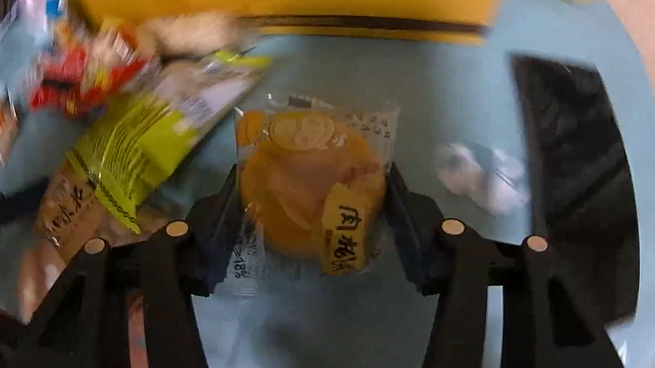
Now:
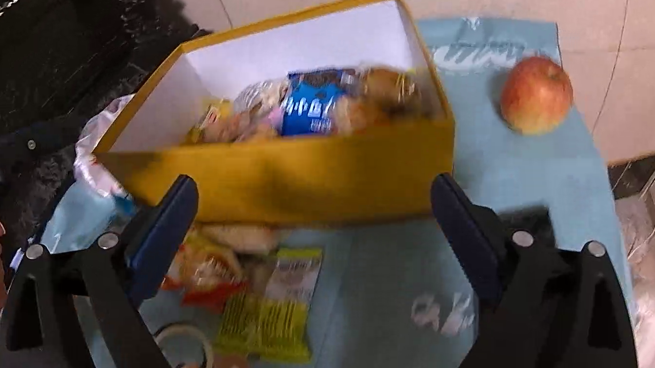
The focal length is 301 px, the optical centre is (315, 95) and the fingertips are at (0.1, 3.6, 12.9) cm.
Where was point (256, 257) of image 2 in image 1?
[193, 56]
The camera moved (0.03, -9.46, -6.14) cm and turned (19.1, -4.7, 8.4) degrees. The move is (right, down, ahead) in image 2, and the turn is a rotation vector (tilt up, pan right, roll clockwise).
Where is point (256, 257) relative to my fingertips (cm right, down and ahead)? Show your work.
Match in image 1: (193, 56)
Lens distortion: too large to triangulate
Estimated depth ~ 23.4 cm
Right of the camera ~ -5.2 cm
Down from the camera ~ 14.4 cm
Offset = (right, down, depth) - fingertips = (-5.2, 14.4, 23.4) - (0.1, 3.6, 12.9) = (-5.3, 10.8, 10.5) cm
Would closing now pinch that exact spot? no
